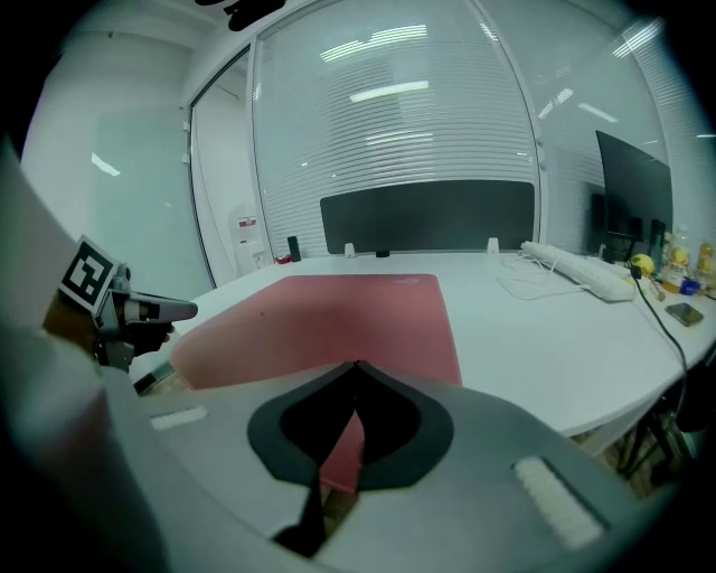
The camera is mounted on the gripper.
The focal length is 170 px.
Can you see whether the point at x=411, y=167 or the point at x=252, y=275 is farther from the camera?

point at x=252, y=275

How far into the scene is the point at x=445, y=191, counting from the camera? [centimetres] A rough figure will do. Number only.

48

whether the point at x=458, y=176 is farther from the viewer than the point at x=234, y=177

no

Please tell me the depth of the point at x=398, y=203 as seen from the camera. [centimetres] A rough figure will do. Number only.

55

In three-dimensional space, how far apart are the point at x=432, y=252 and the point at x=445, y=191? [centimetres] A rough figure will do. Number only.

21

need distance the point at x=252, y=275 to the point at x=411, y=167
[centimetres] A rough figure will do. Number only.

73

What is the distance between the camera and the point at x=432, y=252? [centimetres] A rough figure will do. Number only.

58

